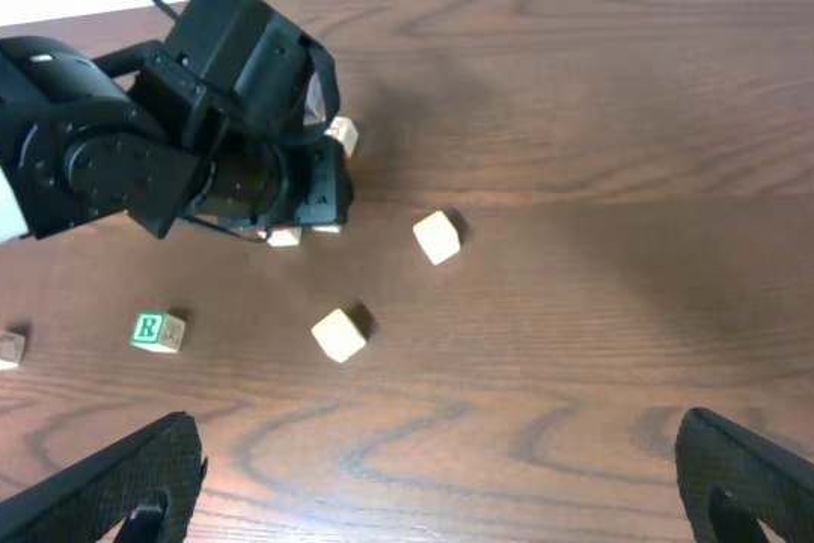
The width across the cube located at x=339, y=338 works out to 1.3 inches.
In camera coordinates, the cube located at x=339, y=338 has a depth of 16.0 inches.
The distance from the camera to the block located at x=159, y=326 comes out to 17.3 inches.
